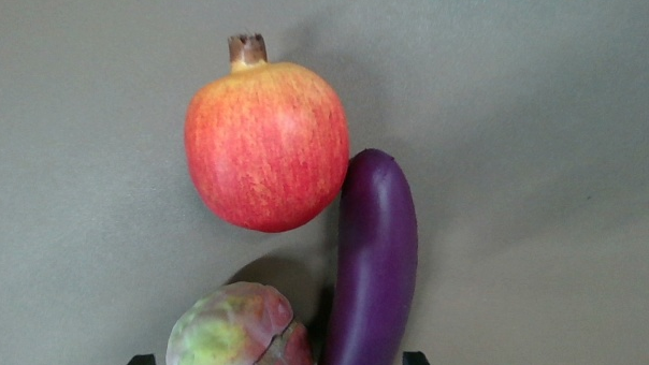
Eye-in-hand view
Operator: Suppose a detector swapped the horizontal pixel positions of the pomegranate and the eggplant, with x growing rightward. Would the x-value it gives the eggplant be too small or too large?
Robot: too small
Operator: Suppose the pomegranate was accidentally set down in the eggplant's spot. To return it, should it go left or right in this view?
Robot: left
